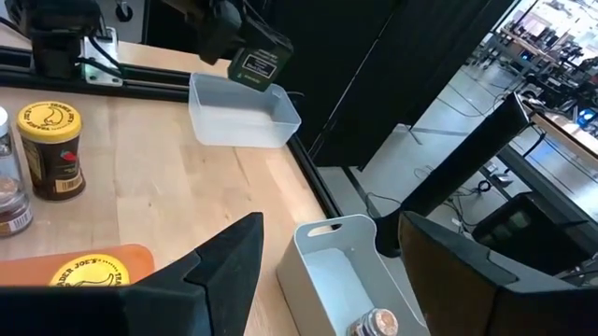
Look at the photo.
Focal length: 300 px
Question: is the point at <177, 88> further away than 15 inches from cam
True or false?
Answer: True.

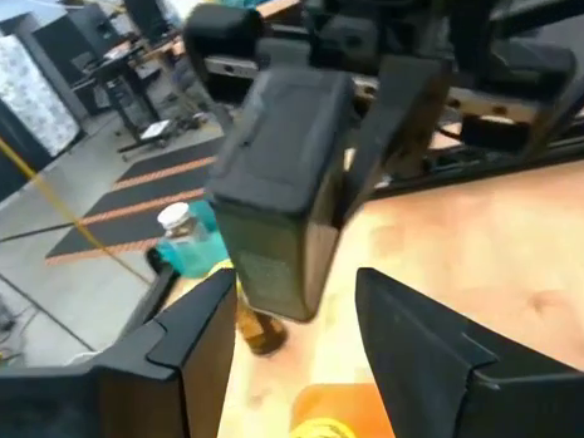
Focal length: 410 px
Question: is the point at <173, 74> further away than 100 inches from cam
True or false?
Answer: True.

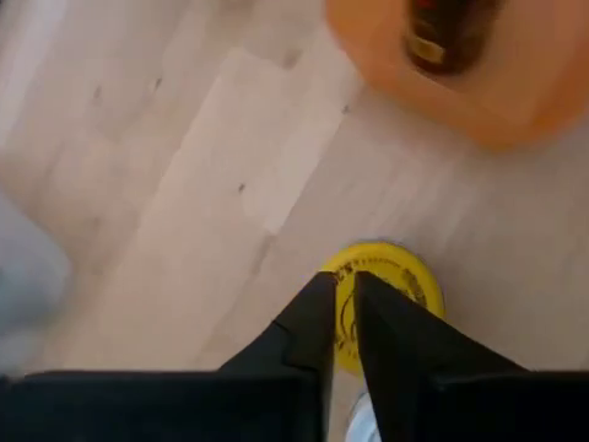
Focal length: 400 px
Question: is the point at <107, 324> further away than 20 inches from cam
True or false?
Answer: False.

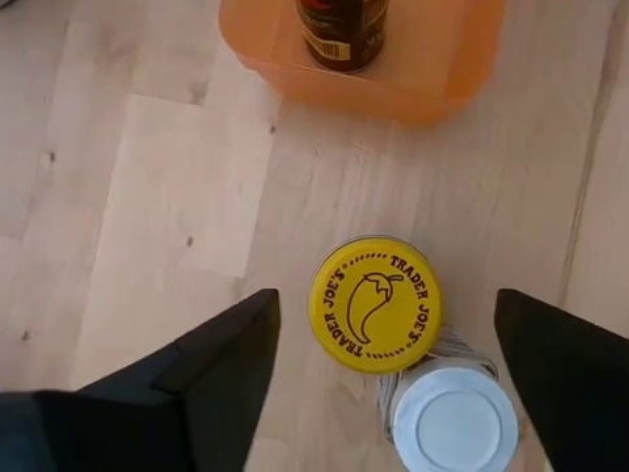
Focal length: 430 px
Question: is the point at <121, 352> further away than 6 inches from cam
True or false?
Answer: True.

